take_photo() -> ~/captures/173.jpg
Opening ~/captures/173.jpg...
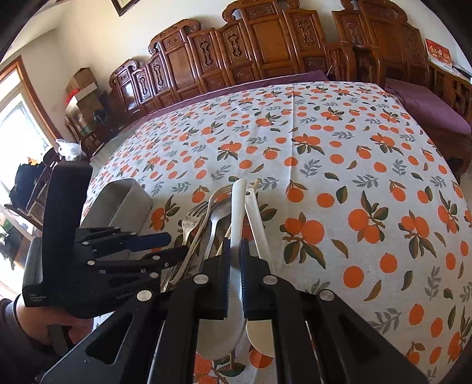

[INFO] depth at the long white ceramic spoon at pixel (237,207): 14.5 cm
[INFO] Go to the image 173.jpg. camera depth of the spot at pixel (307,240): 17.1 cm
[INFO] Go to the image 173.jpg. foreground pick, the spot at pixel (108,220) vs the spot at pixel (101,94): the spot at pixel (108,220)
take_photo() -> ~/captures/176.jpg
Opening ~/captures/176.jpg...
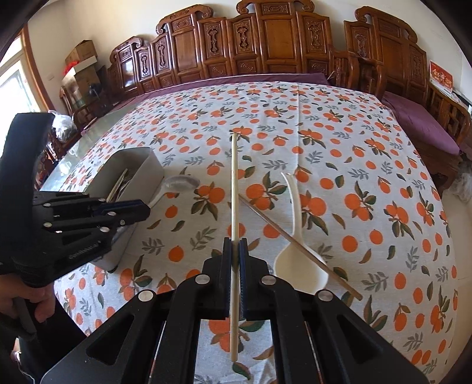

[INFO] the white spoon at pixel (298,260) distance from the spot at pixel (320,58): 125.5 cm
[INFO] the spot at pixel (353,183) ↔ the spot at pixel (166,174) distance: 30.7 cm
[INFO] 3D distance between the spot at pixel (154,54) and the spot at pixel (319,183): 170.3 cm
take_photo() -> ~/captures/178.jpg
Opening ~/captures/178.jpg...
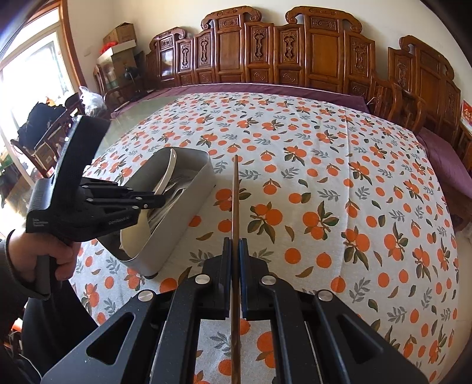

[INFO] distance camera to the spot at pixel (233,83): 114.0 cm
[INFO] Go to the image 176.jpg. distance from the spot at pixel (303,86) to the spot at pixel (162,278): 63.7 cm
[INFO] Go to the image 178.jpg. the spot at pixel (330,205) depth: 25.1 cm
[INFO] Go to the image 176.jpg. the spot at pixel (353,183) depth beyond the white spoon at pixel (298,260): 5.4 cm
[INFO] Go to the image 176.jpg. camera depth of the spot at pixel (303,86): 48.7 cm
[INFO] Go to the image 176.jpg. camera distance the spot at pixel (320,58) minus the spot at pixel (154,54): -27.6 cm
